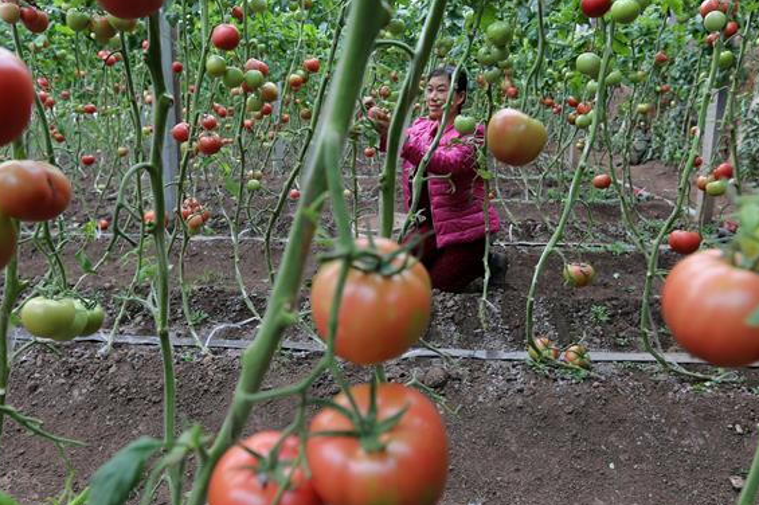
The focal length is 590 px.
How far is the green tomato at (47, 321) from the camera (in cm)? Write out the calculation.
Edge pixels: (18, 313), (76, 313)
Physical span: about 9.7 cm
Apparent span = 76 - 18 = 58 px
Depth = focal length * physical span / apparent span = 590 * 9.7 / 58 = 98.7 cm
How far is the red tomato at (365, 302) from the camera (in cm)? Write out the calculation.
Edge pixels: (371, 238), (370, 366)
Physical span: about 9.0 cm
Apparent span = sqrt((371 - 370)^2 + (366 - 238)^2) = 128 px
Depth = focal length * physical span / apparent span = 590 * 9.0 / 128 = 41.5 cm
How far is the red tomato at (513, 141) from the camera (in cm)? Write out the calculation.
Edge pixels: (485, 137), (548, 137)
Physical span: about 12.0 cm
Apparent span = 548 - 485 = 63 px
Depth = focal length * physical span / apparent span = 590 * 12.0 / 63 = 112.4 cm
